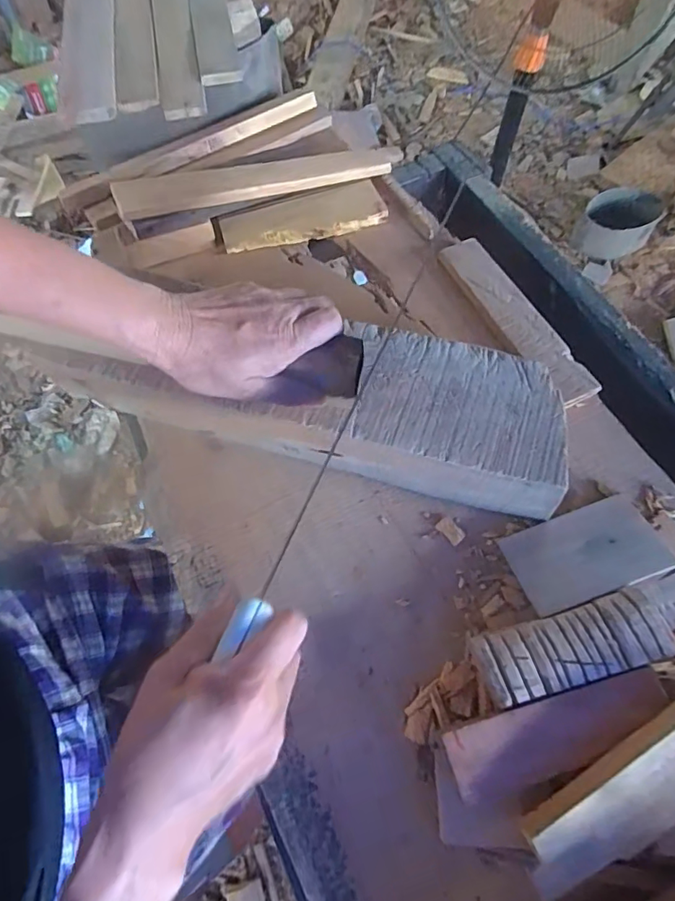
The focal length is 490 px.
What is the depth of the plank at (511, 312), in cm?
50.9
